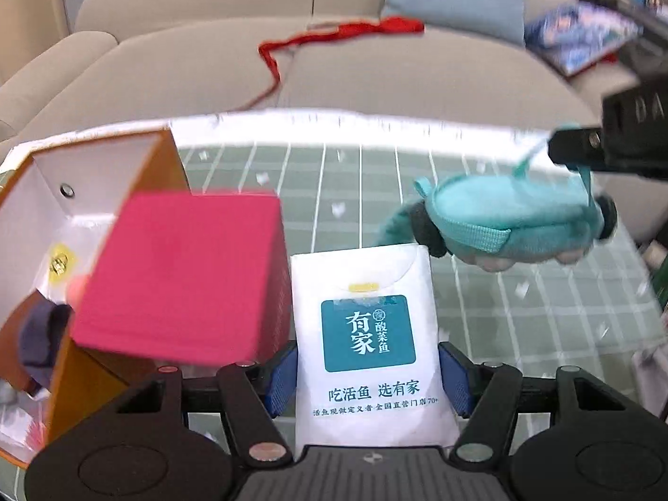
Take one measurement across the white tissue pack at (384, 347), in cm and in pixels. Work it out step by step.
Actual span ≈ 5.2 cm
Opposite edges: (298, 352), (437, 344)
Span in the image = √((437 − 298)² + (352 − 344)²) = 139 px
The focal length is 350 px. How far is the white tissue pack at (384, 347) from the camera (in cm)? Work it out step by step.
Depth = focal length × actual span ÷ span in the image = 350 × 5.2 ÷ 139 = 13.1 cm
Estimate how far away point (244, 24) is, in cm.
76.6
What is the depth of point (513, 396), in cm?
7.5
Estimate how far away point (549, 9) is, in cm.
82.9
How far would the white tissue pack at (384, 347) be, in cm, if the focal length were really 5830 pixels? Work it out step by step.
Depth = focal length × actual span ÷ span in the image = 5830 × 5.2 ÷ 139 = 218.1 cm
